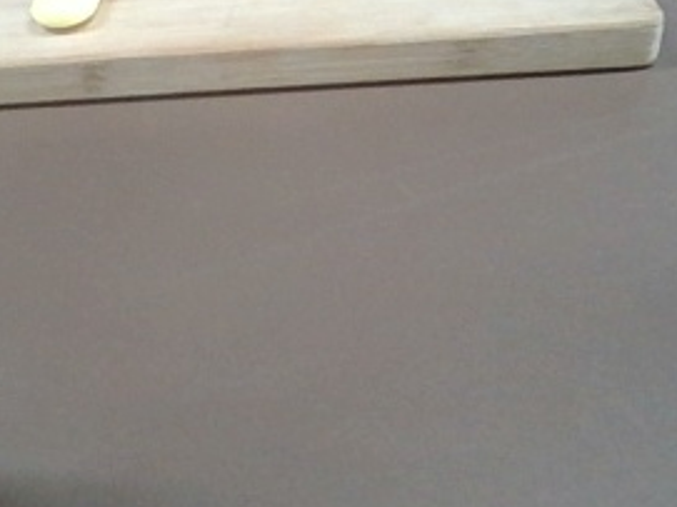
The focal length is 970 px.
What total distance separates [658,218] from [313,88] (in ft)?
0.36

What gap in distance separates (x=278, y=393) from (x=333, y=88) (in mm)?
124

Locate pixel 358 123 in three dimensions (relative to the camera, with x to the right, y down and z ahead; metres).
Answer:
(0.005, -0.039, 0.294)

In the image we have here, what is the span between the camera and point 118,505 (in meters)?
0.20

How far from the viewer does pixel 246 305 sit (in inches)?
9.37

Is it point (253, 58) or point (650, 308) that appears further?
point (253, 58)

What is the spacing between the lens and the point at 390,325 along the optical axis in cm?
23.3

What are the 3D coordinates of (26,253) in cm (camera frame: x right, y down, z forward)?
(-8.4, 0.0, 25.4)

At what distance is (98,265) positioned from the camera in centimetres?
25.0

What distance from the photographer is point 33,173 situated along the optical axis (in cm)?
28.0

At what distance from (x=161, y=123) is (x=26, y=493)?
0.14m

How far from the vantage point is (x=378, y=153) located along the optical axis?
28.2 centimetres

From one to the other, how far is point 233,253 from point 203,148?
0.05m

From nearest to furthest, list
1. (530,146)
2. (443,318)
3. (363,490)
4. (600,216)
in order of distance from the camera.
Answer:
(363,490) → (443,318) → (600,216) → (530,146)

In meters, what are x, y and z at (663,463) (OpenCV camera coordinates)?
(0.064, 0.042, 0.204)

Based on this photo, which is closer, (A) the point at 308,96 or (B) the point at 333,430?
(B) the point at 333,430

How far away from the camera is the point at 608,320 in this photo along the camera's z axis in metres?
0.23

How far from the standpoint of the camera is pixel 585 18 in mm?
302

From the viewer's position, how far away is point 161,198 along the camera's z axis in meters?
0.27

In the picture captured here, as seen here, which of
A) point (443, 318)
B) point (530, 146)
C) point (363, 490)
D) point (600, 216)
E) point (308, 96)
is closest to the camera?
point (363, 490)

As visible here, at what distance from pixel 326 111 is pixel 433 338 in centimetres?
9.7

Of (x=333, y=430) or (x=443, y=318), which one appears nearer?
(x=333, y=430)

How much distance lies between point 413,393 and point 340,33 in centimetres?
13.1
